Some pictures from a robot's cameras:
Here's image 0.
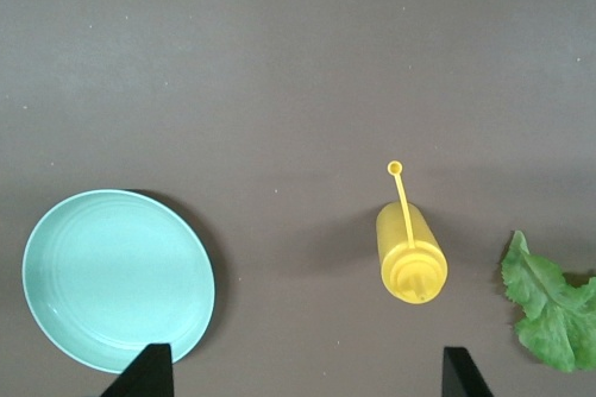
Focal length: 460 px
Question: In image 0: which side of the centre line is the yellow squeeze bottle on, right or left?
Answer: Right

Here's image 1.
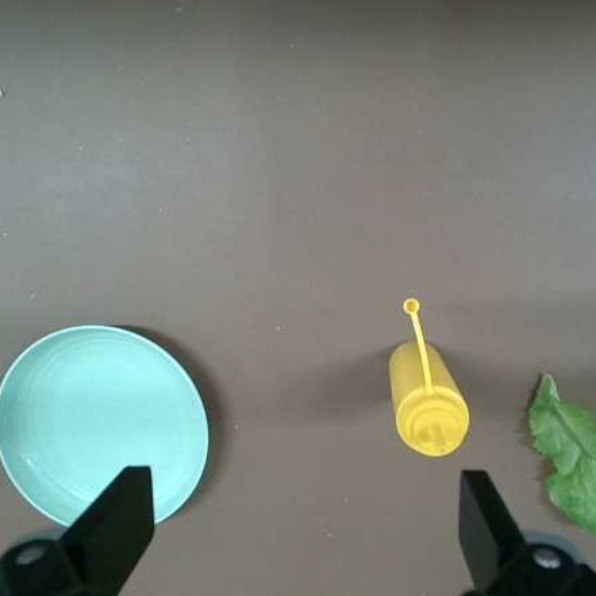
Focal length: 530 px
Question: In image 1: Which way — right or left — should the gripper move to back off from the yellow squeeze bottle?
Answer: Left

